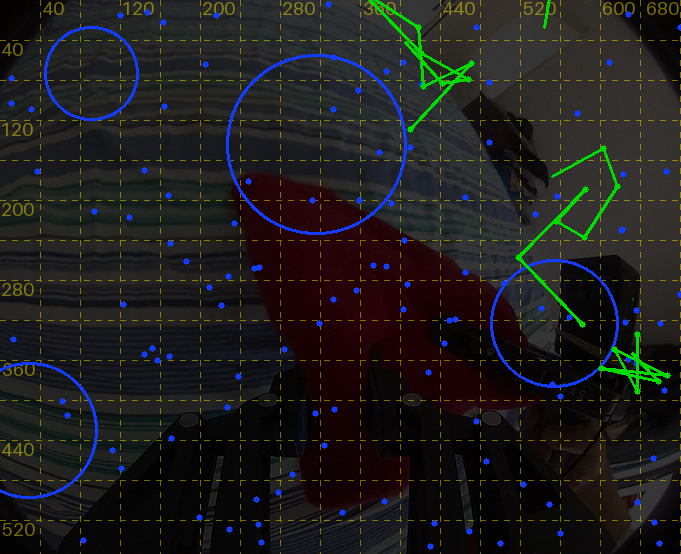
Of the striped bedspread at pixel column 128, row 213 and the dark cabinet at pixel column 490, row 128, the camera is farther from the dark cabinet.
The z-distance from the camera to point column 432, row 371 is 5 inches.
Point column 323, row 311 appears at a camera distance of 4 inches.
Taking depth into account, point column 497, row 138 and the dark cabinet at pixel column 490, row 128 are 3 inches apart.
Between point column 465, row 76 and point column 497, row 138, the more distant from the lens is point column 465, row 76.
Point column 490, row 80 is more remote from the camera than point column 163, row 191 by 58 inches.
